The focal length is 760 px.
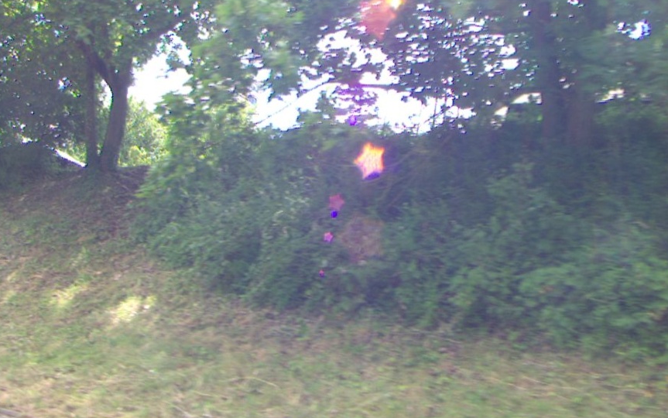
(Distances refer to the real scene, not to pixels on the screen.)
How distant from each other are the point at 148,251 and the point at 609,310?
7.53 metres

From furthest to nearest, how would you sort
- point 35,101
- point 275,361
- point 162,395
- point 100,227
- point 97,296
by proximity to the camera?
point 35,101, point 100,227, point 97,296, point 275,361, point 162,395

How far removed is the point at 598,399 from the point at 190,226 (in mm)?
7139

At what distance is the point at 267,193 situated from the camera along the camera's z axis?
510 inches

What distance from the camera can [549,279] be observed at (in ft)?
25.6

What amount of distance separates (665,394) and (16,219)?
513 inches

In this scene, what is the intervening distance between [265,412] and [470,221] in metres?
3.90

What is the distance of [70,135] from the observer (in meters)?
19.0

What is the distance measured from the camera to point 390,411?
6969 mm

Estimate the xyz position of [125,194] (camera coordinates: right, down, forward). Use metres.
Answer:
(-4.35, -0.27, 15.92)

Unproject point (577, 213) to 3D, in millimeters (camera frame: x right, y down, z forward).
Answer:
(3151, 69, 10109)

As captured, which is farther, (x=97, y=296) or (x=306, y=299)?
(x=97, y=296)

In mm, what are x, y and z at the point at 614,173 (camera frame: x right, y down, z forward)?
(3790, -446, 10655)

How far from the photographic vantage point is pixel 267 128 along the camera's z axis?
26.8 ft

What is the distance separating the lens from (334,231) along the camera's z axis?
34.8ft

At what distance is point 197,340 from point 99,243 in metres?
5.20

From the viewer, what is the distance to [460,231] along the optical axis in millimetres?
8876

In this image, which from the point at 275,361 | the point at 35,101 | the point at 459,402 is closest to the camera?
the point at 459,402

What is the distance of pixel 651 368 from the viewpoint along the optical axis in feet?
23.7

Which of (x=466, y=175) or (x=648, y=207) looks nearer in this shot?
(x=648, y=207)

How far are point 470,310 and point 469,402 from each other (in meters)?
1.73

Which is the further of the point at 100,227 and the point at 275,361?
the point at 100,227

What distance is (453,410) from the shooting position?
681 cm
